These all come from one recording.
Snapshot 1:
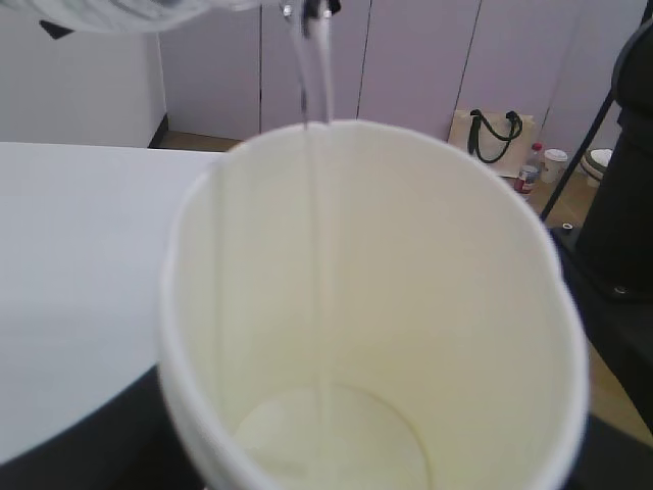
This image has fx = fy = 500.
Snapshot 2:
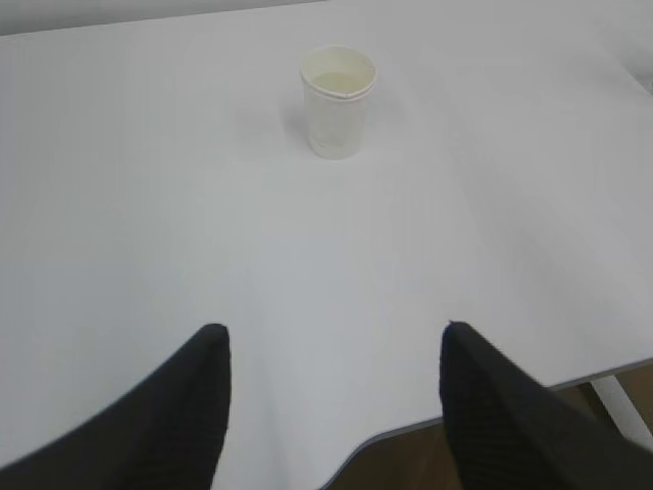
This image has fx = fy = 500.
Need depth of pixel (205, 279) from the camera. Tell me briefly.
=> 0.40 m from the camera.
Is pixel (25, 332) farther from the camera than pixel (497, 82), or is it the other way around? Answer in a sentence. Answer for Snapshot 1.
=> That would be pixel (497, 82).
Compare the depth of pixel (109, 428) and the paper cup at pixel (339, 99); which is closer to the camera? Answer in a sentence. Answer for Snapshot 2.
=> Pixel (109, 428) is closer to the camera.
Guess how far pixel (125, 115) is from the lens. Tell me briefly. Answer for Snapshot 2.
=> Looks like 0.52 m.
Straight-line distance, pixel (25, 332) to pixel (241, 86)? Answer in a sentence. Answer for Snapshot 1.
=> It comes to 1.82 m.
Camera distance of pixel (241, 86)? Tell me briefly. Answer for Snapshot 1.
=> 1.99 m.
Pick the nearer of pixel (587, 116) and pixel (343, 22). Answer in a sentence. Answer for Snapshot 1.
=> Pixel (343, 22) is closer to the camera.
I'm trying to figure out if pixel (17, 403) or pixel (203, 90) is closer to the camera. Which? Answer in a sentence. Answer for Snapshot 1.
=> That's pixel (17, 403).
